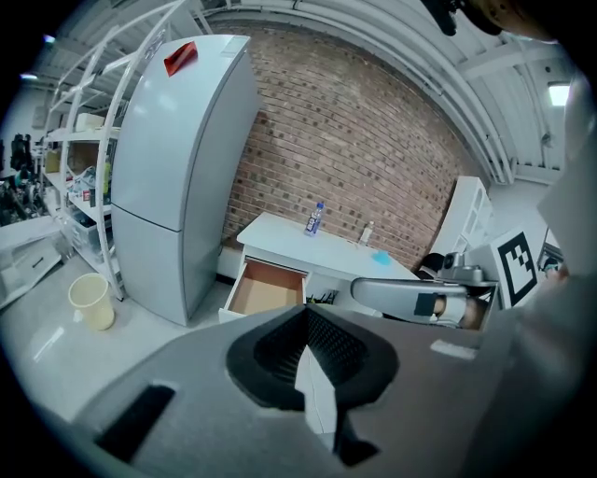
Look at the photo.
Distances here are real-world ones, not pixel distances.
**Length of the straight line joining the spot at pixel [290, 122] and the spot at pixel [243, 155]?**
418 millimeters

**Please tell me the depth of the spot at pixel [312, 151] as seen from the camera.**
955 millimeters

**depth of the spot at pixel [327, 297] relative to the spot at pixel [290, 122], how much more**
423 millimeters

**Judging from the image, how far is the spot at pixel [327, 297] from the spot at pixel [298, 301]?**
757 millimeters

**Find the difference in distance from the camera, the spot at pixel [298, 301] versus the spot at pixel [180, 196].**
218 millimeters

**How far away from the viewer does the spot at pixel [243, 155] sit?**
910 millimeters

